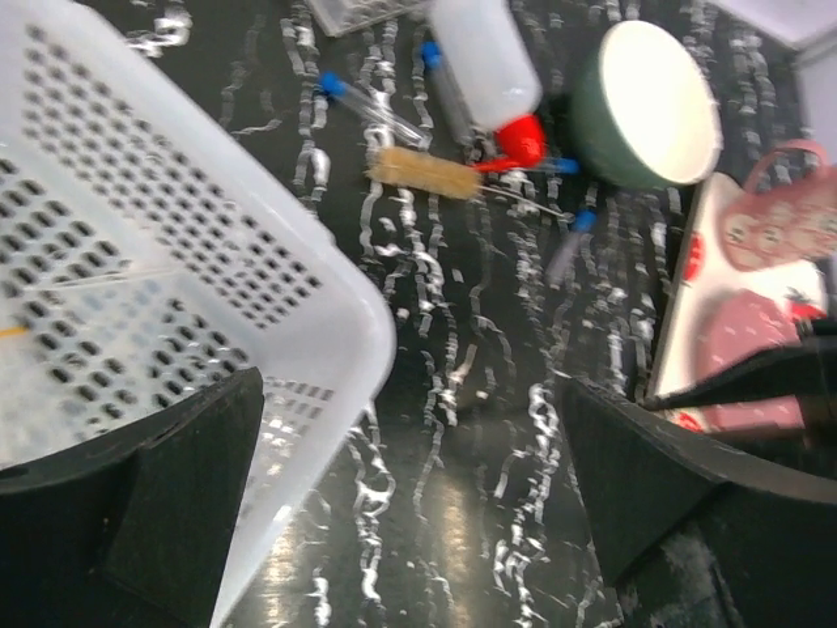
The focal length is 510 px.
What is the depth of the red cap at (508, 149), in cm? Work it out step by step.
Real size ≈ 3.4 cm
Endpoints: (498, 129), (517, 167)
Size in pixels = √((517 − 498)² + (167 − 129)²) = 42 px
Distance = focal length × real size / size in pixels = 510 × 3.4 / 42 = 41.3 cm
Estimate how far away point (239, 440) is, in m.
0.129
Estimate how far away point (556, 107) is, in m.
0.496
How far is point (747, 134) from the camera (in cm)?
66.7
